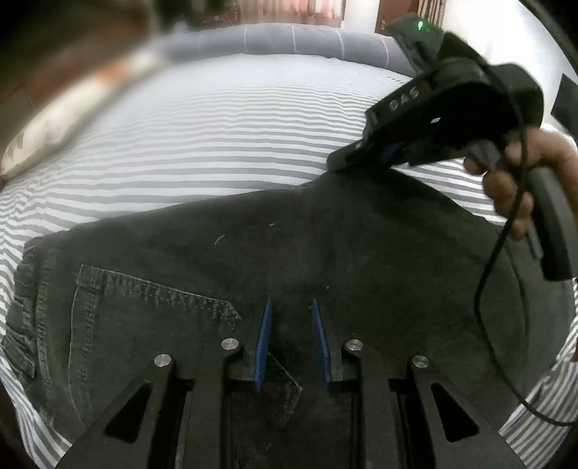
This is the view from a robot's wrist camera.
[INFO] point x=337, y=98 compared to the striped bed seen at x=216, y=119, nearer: striped bed seen at x=216, y=119
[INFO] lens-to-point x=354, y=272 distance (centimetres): 13.6
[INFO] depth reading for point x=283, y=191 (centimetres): 16.6
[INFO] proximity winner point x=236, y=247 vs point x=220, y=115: point x=236, y=247
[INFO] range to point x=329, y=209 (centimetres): 16.1
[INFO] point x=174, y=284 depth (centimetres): 12.1
